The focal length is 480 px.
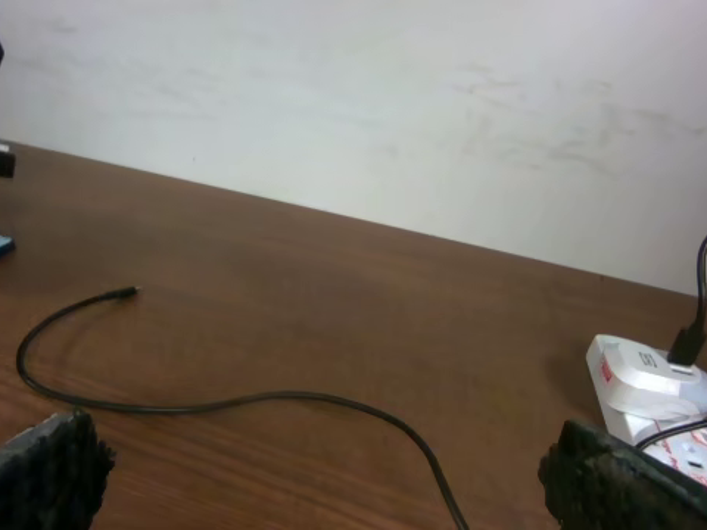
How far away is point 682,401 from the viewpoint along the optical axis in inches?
13.02

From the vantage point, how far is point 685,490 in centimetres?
6.5

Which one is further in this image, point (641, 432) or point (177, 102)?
point (177, 102)

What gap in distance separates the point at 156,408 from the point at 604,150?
0.524 meters

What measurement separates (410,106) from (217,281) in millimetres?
304

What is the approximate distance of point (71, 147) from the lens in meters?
0.683

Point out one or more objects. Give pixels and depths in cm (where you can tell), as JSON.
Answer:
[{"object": "cable", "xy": [231, 402]}, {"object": "socket", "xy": [657, 386], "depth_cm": 33.3}]

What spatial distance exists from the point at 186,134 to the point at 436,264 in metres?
0.376

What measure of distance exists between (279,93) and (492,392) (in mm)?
427

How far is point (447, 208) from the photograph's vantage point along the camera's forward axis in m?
0.611

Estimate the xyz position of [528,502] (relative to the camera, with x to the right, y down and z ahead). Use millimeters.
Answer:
(106, 145, 296)

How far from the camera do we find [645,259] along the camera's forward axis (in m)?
0.591

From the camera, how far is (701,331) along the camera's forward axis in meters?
0.339

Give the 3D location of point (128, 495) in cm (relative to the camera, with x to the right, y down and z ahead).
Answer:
(-12.3, 12.6, 25.4)

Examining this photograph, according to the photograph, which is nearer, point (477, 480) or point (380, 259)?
point (477, 480)

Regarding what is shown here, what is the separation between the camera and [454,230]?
0.623 metres

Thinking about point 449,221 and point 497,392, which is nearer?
point 497,392

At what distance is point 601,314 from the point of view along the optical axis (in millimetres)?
520
